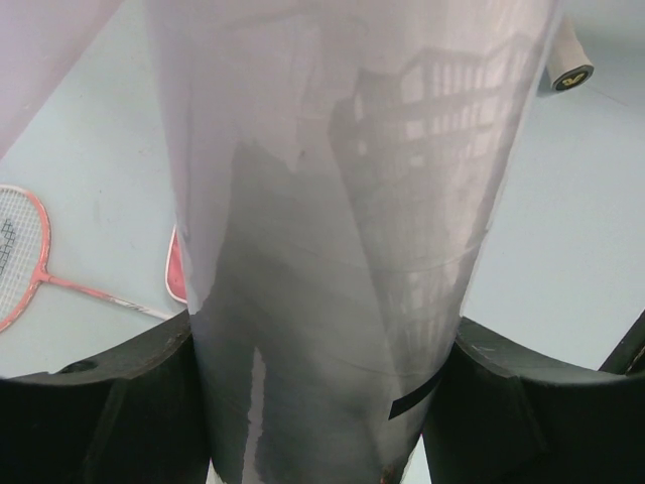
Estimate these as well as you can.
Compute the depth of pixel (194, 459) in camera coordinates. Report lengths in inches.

4 inches, roughly.

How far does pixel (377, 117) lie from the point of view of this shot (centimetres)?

Looks like 5 centimetres.

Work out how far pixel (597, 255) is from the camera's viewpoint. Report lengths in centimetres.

Depth: 30 centimetres.

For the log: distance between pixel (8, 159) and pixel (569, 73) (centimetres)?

About 68 centimetres apart.

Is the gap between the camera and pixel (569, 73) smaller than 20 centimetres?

No

